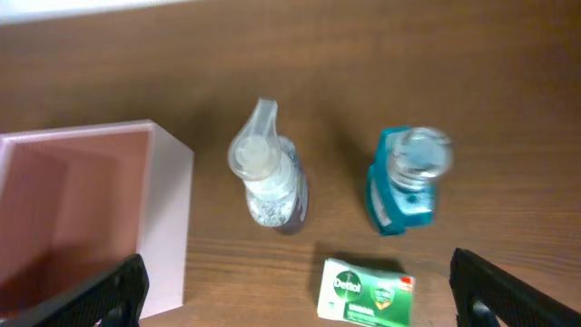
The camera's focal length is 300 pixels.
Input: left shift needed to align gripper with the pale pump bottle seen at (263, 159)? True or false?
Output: true
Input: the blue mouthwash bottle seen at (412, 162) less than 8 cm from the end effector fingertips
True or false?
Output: false
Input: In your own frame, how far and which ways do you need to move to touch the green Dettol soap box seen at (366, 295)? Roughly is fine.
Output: 7 cm right, 16 cm down and 13 cm forward to get there.
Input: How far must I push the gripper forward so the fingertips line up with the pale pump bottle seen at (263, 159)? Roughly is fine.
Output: About 10 cm.
